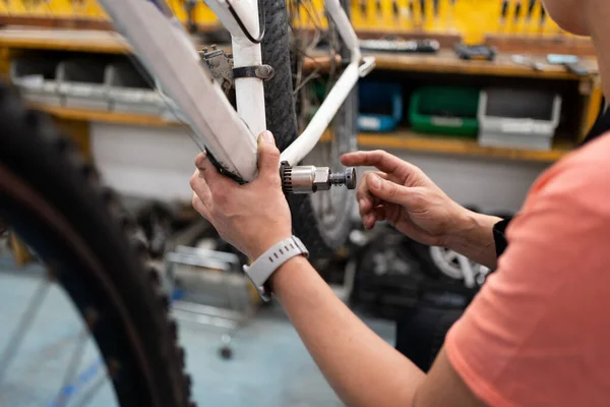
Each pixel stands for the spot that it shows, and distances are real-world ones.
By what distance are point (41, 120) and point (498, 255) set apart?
59cm

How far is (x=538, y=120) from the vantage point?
4.69ft

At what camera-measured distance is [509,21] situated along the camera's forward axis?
167 cm

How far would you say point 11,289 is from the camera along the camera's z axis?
1705mm

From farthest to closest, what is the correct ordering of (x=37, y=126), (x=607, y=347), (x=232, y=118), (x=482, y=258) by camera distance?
(x=482, y=258) > (x=232, y=118) > (x=607, y=347) > (x=37, y=126)

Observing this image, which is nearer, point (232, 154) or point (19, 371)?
point (232, 154)

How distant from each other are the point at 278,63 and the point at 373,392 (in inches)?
15.0

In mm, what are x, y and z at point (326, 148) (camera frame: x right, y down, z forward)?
(46, -118, 1064)

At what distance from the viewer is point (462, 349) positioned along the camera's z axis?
0.40 metres

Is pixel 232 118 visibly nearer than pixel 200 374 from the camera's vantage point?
Yes

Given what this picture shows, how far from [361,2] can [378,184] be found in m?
1.22

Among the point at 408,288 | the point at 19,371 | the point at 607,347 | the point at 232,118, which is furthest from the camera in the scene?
the point at 408,288

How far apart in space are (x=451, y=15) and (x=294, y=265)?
152 cm

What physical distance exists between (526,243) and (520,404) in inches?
4.8

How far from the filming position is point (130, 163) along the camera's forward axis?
229 centimetres

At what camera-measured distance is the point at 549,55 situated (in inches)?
58.1

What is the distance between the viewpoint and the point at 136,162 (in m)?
2.28

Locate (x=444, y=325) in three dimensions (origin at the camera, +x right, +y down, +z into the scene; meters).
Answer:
(0.23, 0.20, 0.81)

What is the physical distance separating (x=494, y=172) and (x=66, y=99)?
5.13 feet

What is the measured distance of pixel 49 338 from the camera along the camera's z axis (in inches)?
59.4

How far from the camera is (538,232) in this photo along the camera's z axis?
1.18 feet

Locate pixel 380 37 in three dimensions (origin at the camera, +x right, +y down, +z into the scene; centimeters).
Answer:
(26, -57, 173)

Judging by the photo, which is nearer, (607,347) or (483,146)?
(607,347)
